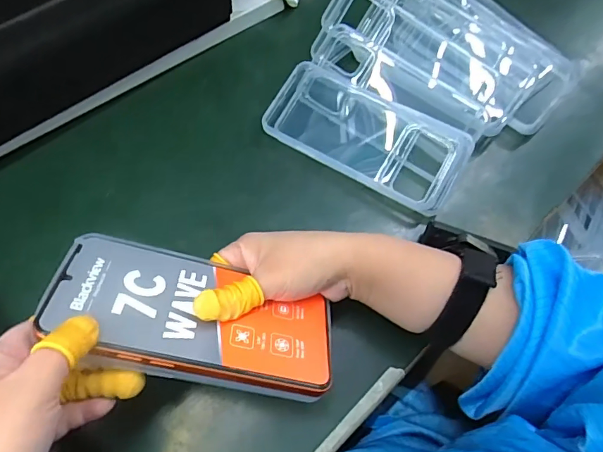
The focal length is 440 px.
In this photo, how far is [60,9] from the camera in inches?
12.32

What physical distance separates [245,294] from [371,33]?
0.307 metres

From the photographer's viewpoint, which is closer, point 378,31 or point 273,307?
point 273,307

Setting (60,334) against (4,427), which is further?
(60,334)

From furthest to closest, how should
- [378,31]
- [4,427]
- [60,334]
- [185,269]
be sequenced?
1. [378,31]
2. [185,269]
3. [60,334]
4. [4,427]

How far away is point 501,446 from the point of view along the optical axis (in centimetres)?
23.2

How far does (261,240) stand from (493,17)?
33.4cm

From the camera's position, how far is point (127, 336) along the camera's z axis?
0.232 m

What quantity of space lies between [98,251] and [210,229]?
0.103 m

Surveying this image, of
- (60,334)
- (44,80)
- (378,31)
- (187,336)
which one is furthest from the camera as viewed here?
(378,31)

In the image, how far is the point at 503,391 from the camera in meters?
0.273

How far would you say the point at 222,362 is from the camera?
24.0 centimetres

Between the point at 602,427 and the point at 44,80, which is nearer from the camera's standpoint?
the point at 602,427

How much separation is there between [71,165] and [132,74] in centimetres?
10.3

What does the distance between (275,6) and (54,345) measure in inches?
15.95

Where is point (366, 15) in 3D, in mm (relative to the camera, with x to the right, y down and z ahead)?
(63, -205, 425)

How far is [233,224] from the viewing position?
356 millimetres

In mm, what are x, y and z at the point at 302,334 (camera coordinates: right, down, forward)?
(1, 68, 274)

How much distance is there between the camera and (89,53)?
0.364m

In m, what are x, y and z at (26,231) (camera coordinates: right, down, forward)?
(-0.223, 0.004, 0.354)

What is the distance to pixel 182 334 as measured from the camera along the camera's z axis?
0.800 feet

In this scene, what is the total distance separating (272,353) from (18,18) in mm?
278

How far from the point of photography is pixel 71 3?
0.316 m
